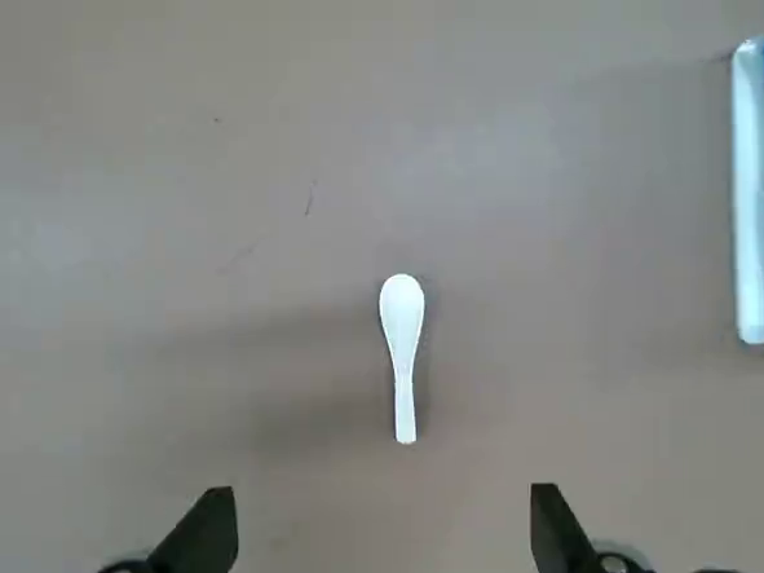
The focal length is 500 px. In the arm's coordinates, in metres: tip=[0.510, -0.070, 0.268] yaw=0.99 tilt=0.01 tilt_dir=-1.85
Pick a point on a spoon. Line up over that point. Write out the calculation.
Spoon: at (401, 296)
Where the gripper would land: (409, 343)
Offset right in the image ≈ -0.007 m
Offset up in the image ≈ 0.037 m
Image right, in the arm's axes = (cos(yaw), sin(yaw)) = (cos(0.99), sin(0.99)) = (0.549, 0.836)
Image up, in the arm's axes = (-sin(yaw), cos(yaw)) = (-0.836, 0.549)
Move = offset right × image right + offset up × image up = -0.007 × (0.549, 0.836) + 0.037 × (-0.836, 0.549) = (-0.035, 0.014) m
New position = tip + move = (0.510, -0.070) + (-0.035, 0.014) = (0.475, -0.056) m
Distance to move = √((-0.035)² + 0.014²) = 0.038 m
Lined up before moving (within 0.02 m)? 0.038 ≥ 0.02, so no
